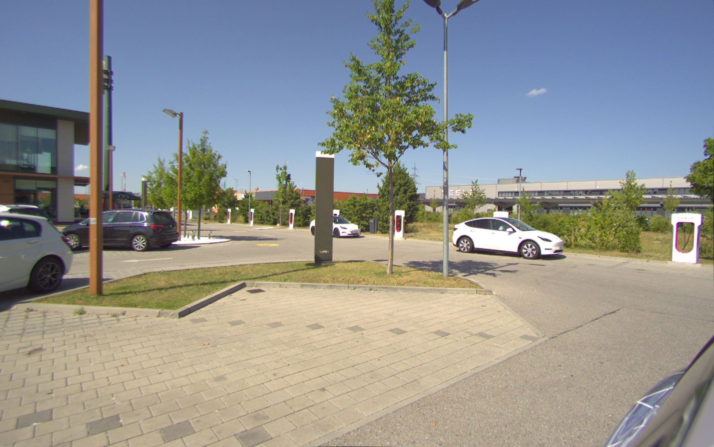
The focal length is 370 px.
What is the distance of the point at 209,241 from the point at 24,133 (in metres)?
25.4

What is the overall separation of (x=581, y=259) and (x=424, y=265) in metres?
7.41

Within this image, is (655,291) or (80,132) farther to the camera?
(80,132)

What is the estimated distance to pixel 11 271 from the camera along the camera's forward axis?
608 cm

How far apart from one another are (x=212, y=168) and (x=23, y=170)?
24.1m

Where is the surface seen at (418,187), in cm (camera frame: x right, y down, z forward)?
(563, -261, 3141)

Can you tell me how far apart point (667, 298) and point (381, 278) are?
5.50 meters

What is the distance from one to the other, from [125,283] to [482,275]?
8074mm

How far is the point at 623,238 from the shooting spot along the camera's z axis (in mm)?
16608

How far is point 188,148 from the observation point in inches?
706

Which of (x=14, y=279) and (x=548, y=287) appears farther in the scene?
(x=548, y=287)

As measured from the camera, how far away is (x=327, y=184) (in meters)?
10.3

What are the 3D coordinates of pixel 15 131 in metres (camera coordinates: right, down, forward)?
(-27.33, -6.86, 30.01)

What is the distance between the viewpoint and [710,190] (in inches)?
679

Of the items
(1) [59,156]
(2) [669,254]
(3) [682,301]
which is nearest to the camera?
(3) [682,301]

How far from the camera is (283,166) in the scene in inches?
1459

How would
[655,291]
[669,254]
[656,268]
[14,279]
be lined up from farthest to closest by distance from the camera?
[669,254], [656,268], [655,291], [14,279]

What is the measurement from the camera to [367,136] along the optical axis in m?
7.46

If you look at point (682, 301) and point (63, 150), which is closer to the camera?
point (682, 301)

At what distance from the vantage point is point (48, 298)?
604cm

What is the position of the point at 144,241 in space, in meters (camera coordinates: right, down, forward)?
(-7.74, 0.78, 13.77)

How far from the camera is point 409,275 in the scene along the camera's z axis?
863 centimetres

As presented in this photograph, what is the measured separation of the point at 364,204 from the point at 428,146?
2226 cm
